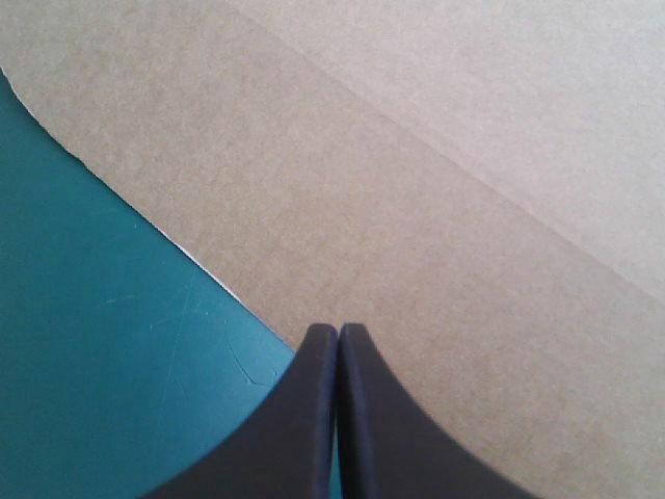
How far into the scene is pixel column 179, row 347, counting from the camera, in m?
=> I'd estimate 0.215 metres.
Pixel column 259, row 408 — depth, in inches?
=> I'd say 3.2 inches.
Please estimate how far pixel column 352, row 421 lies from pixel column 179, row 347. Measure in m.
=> roughly 0.151 metres
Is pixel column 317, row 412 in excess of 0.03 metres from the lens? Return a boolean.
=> True
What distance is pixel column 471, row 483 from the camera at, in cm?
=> About 6.2 centimetres from the camera.
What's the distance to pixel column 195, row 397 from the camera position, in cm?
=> About 20.8 centimetres from the camera.
